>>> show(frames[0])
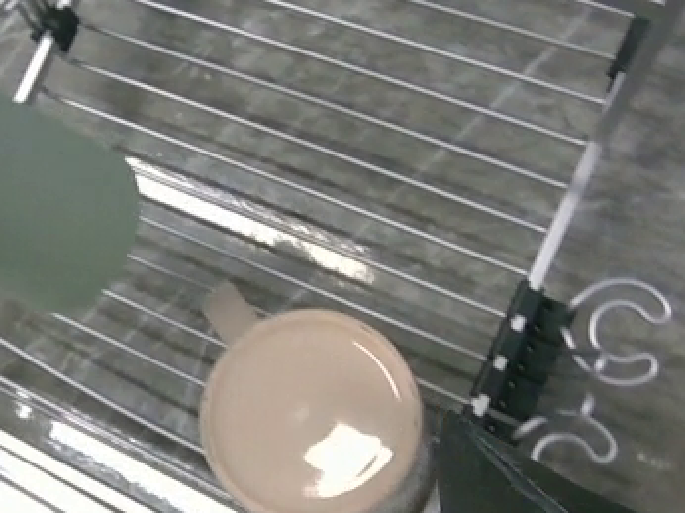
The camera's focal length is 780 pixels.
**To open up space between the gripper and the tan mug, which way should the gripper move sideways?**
Left.

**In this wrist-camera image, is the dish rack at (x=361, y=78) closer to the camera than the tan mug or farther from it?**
Farther.

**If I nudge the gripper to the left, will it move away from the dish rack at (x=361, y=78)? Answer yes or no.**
Yes.

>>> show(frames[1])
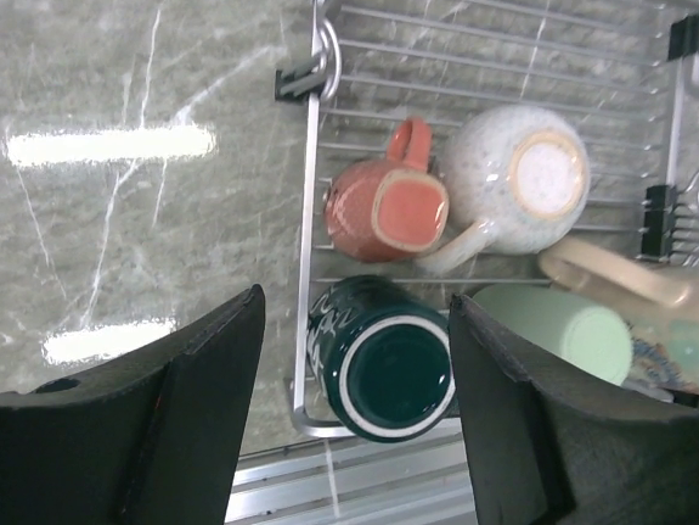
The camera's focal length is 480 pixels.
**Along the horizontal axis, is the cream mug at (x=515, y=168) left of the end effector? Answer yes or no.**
No.

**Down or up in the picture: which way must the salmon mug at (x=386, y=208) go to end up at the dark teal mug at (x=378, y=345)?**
Down.

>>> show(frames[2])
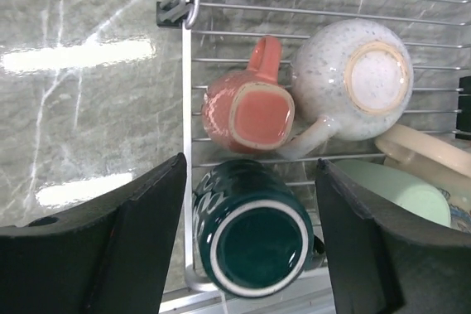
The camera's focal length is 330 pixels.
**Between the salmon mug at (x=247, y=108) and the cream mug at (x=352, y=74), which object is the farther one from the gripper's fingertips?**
The cream mug.

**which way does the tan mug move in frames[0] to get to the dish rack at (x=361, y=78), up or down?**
Up.

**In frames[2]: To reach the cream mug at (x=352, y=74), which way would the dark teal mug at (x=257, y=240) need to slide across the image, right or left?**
Right.

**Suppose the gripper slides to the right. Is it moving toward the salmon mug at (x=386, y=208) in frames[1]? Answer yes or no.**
Yes.

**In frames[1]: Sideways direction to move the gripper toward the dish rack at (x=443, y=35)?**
Right.

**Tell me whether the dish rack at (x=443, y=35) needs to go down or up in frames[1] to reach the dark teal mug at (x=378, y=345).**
Down.

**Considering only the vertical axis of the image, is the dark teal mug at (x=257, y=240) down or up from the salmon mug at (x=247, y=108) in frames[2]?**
Down.

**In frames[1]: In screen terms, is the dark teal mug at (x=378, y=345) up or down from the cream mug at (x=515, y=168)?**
Down.

